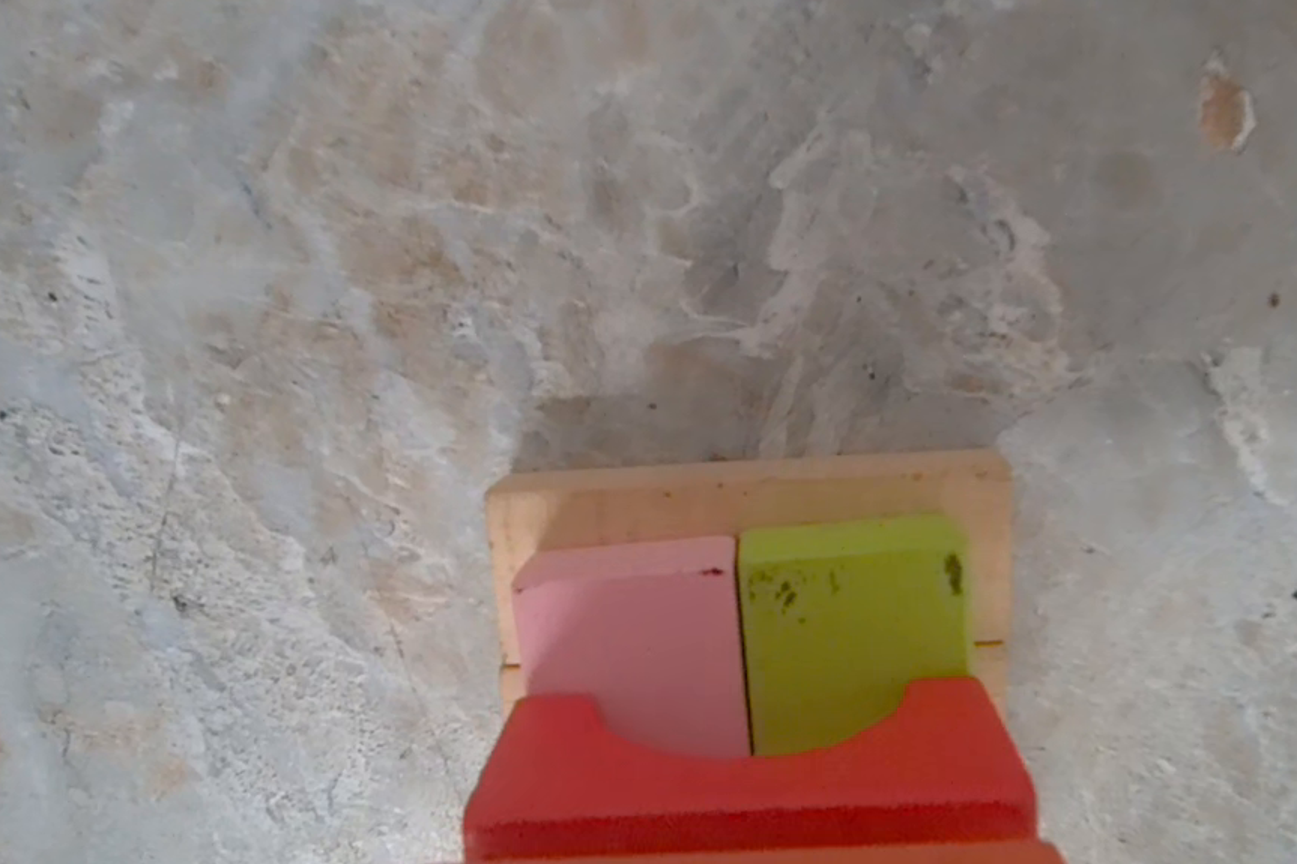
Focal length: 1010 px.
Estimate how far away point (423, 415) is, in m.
0.156
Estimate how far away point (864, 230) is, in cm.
14.9
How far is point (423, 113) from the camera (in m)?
0.147
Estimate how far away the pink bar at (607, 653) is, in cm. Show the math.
Real span ~ 2.9 cm
Endpoints: (519, 660), (739, 645)
Span in pixels = sqrt((739 - 519)**2 + (660 - 645)**2) = 221 px
Distance from the camera = focal length * real span / span in pixels = 1010 * 2.9 / 221 = 13.3 cm
